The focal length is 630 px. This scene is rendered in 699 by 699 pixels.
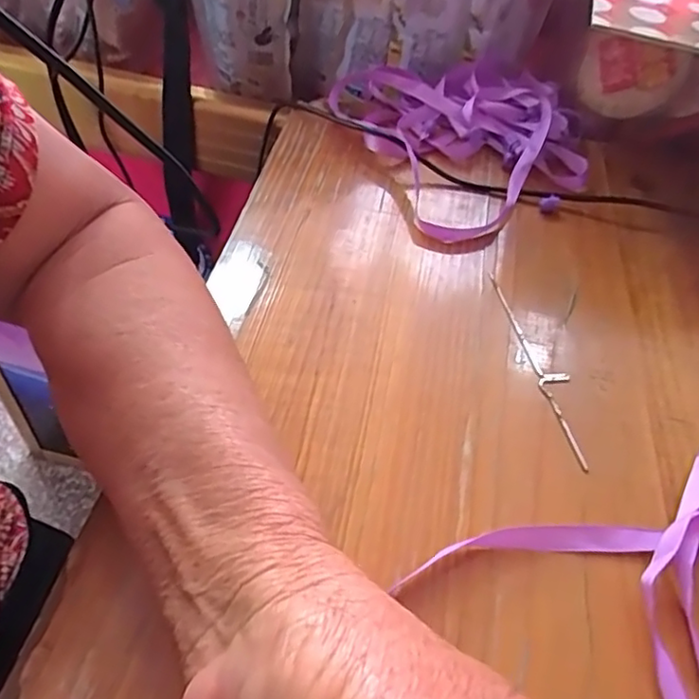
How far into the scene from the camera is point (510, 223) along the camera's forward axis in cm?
38.7

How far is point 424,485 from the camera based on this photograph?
0.850 ft

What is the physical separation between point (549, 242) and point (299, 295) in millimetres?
155

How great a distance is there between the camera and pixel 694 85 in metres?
0.449

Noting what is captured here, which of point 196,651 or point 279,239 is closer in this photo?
point 196,651

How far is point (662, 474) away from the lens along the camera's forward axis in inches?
10.41

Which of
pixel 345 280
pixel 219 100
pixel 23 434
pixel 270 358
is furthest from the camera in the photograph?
pixel 23 434

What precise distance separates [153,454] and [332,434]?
0.092m

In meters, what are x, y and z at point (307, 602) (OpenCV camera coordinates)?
(-0.009, 0.057, 0.141)

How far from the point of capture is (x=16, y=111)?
0.240m

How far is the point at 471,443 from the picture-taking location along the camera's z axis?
268 millimetres

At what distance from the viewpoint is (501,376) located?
29.6 centimetres

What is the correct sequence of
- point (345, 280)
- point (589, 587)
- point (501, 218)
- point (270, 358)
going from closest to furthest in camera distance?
point (589, 587) → point (270, 358) → point (345, 280) → point (501, 218)

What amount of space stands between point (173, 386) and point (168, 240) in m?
0.088

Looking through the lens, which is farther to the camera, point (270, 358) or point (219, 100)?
point (219, 100)

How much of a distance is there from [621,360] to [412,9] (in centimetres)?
31.1

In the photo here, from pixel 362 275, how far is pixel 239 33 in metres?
0.280

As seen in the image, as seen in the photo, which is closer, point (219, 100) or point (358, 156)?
point (358, 156)

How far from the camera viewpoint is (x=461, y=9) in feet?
1.533

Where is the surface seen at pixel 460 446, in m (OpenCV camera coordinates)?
(0.048, 0.042, 0.267)

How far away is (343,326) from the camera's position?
306 millimetres

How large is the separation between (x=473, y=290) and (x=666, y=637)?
0.183m

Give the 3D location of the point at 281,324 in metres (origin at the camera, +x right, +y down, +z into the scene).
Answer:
(-0.033, -0.012, 0.310)
